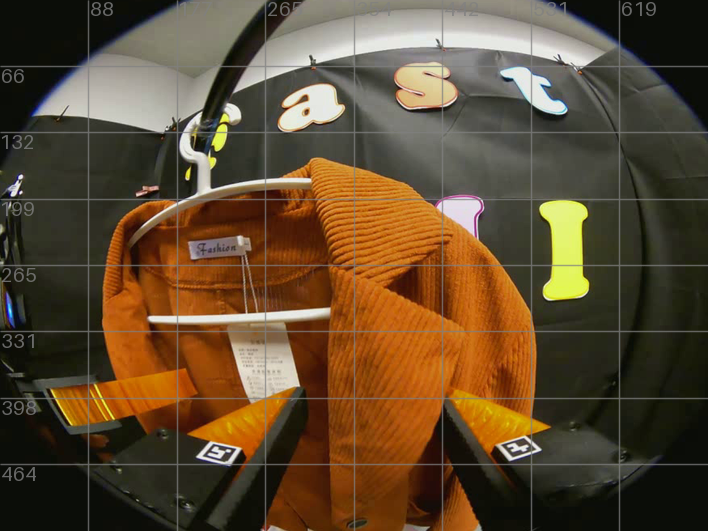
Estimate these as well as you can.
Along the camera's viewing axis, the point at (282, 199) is 157 millimetres out.
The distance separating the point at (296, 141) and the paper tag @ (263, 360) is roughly 756 millimetres.
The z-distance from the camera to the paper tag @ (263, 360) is 162 millimetres.
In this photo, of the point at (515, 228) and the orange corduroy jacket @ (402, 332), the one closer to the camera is the orange corduroy jacket @ (402, 332).
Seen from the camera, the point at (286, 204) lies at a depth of 159 millimetres.
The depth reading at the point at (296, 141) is 705 millimetres.
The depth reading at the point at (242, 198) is 156 millimetres.
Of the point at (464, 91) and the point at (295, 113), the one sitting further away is the point at (295, 113).
